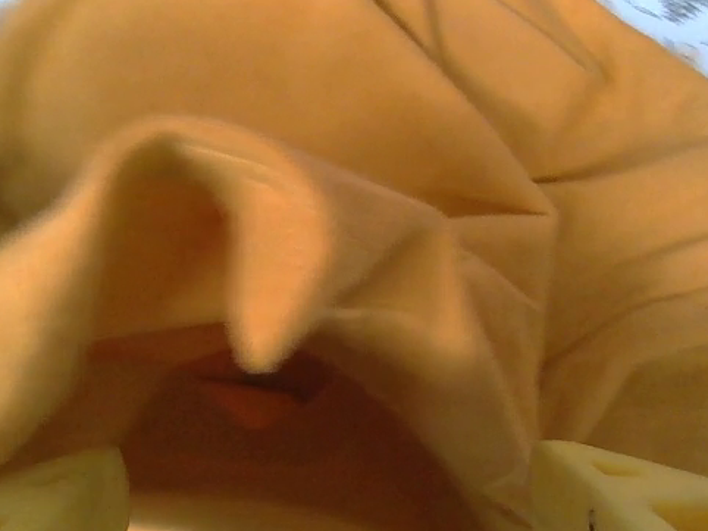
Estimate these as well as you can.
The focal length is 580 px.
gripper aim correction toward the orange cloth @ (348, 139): Right 10 mm; up 21 mm.
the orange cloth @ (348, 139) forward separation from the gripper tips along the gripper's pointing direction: 137 mm.
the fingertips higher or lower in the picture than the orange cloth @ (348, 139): Lower.
